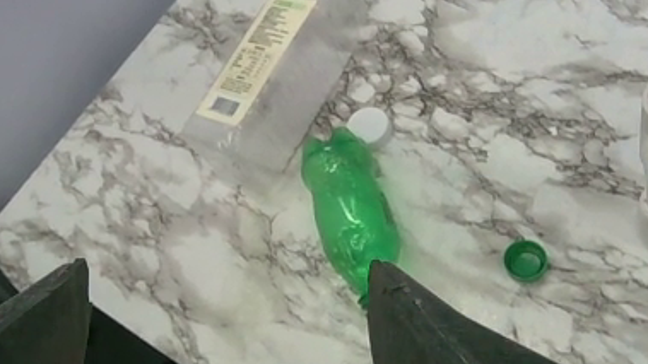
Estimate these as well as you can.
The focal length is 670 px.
(1) If someone wants to set a spoon beside the slim green bottle @ (354, 217) on the same side as the gripper, which side, left or right, in the camera's view should they use?
Solution: Left
(2) If I tell the robot to shift its gripper leftward in the camera frame, will that help it reach the slim green bottle @ (354, 217)?
Solution: No
